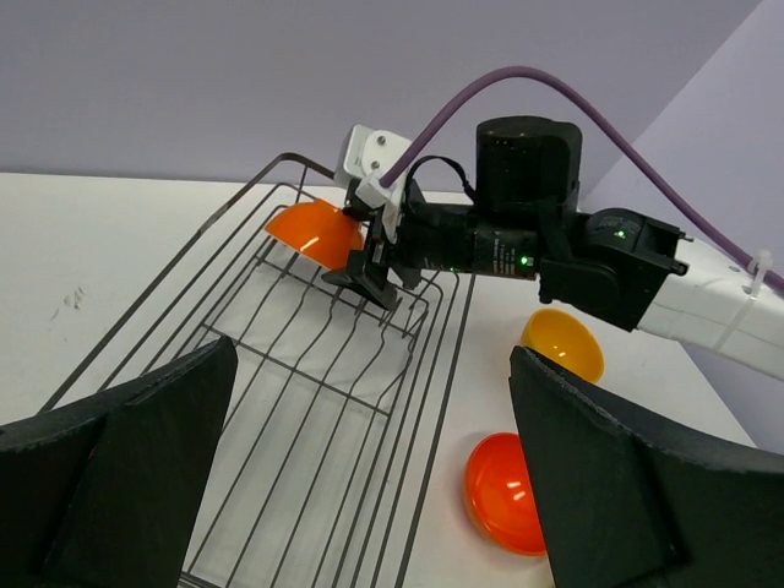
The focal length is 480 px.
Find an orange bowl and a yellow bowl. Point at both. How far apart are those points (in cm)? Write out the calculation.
Orange bowl: at (499, 496), depth ≈ 47.5 cm
Yellow bowl: at (554, 333), depth ≈ 64.3 cm
Difference in the image plane ≈ 18.7 cm
Depth difference = 64.3 - 47.5 = 16.8 cm
Distance = √(difference in the image plane² + depth difference²) = √(18.7² + 16.8²) = 25.1 cm
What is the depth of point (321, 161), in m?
0.66
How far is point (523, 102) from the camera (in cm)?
69.5
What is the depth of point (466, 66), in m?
0.61
